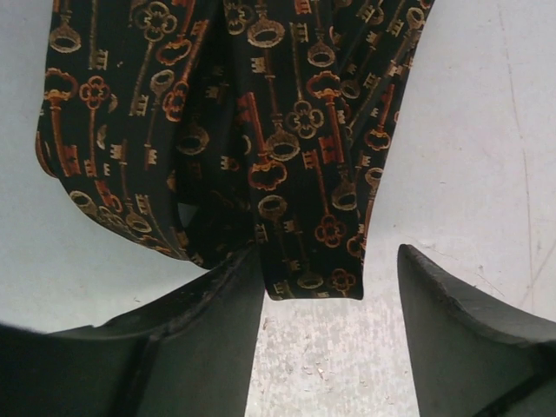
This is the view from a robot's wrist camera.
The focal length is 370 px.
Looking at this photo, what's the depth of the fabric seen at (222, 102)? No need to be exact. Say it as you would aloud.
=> eleven centimetres
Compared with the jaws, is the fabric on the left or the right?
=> left
